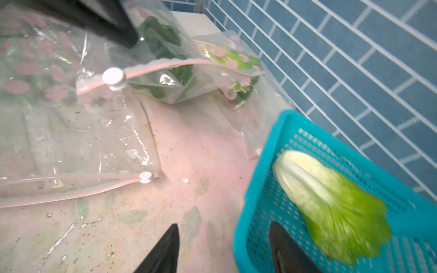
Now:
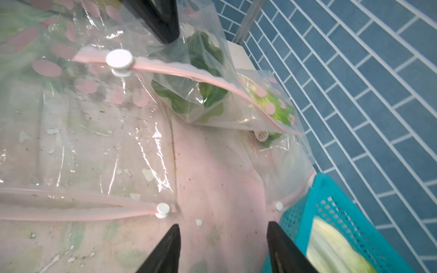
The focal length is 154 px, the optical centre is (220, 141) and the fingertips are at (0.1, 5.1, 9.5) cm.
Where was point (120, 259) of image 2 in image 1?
[123, 218]
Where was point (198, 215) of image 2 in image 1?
[184, 175]
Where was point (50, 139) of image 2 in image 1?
[39, 145]
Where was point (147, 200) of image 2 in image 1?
[135, 172]
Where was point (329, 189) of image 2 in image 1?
[297, 121]
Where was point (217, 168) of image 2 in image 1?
[196, 135]
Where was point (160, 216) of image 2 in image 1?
[145, 182]
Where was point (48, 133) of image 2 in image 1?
[36, 141]
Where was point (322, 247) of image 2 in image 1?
[295, 172]
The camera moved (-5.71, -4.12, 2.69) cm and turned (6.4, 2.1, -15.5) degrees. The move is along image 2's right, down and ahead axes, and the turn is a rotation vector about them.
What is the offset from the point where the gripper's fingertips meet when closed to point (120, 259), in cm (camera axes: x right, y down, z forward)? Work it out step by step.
In image 1: (123, 218)
Lens distortion: small
Corrected for the turn = (123, 218) rotated by (-6.4, -2.1, 15.5) degrees = (88, 210)
Parallax in y = 210 − 259 = -49 px
Pixels from centre = 210 − 141 = 69 px
Depth = (focal length × move down − pixels from centre × move ahead) / parallax = (154 × (-4.12) − 69 × 2.69) / (-49) = (-634.48 − 185.61) / (-49) = -820.09 / (-49) = 16.7 cm
Right of the camera ≈ -11.0 cm
Down from the camera ≈ 12.0 cm
Offset = (right, down, depth) − fingertips = (-11.0, 12.0, 16.7) − (0.1, 5.1, 9.5) = (-11.1, 6.9, 7.2) cm
Would closing now pinch that exact spot? no
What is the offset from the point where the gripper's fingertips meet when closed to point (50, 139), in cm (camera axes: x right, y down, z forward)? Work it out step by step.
In image 1: (39, 145)
Lens distortion: small
Corrected for the turn = (39, 145) rotated by (-6.4, -2.1, 15.5) degrees = (30, 111)
Parallax in y = 111 − 139 = -28 px
Pixels from centre = 111 − 141 = -30 px
Depth = (focal length × move down − pixels from centre × move ahead) / parallax = (154 × (-4.12) − (-30) × 2.69) / (-28) = (-634.48 − (-80.7)) / (-28) = -553.78 / (-28) = 19.8 cm
Right of the camera ≈ -22.1 cm
Down from the camera ≈ -0.3 cm
Offset = (right, down, depth) − fingertips = (-22.1, -0.3, 19.8) − (0.1, 5.1, 9.5) = (-22.2, -5.4, 10.3) cm
Would closing now pinch that exact spot? no
